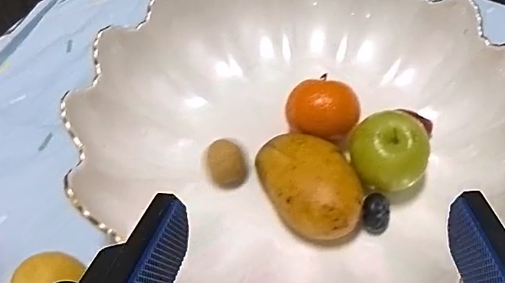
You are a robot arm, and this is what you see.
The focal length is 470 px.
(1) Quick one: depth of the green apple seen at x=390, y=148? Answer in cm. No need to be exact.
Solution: Maybe 26 cm.
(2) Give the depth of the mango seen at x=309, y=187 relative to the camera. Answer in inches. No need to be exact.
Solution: Somewhere near 10 in.
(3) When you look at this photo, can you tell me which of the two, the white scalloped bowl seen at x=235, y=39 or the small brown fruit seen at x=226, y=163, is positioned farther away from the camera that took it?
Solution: The white scalloped bowl, it's more distant.
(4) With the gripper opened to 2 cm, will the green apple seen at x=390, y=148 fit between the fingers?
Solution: no
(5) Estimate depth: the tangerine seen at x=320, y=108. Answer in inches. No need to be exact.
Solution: Close to 11 in.
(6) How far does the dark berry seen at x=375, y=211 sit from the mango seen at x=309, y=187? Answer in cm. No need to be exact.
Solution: roughly 4 cm
